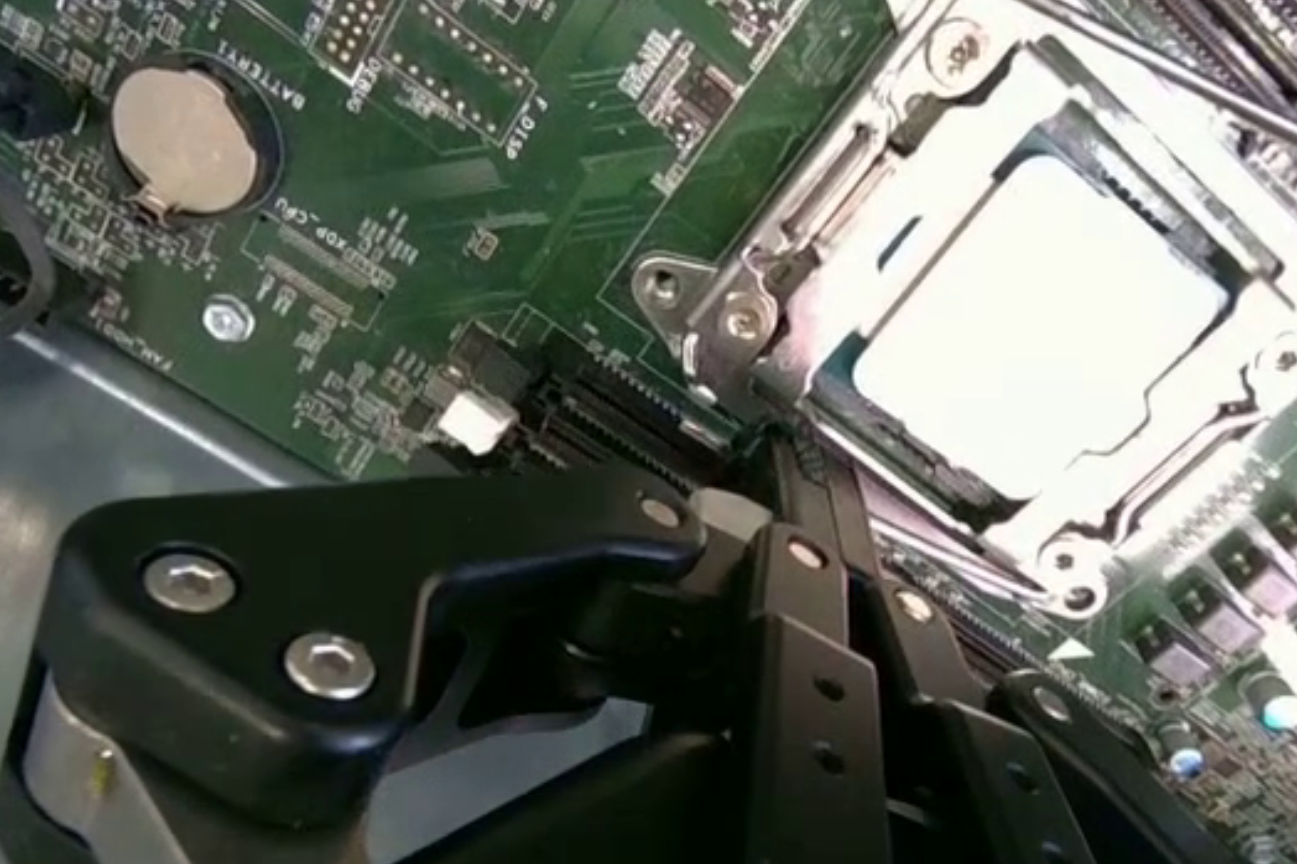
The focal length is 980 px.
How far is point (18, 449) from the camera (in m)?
0.156
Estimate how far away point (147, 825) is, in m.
0.071
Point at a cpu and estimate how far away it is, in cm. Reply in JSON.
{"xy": [1040, 330], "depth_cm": 14.7}
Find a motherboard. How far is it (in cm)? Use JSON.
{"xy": [404, 112], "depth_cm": 14.0}
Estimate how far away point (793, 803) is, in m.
0.078
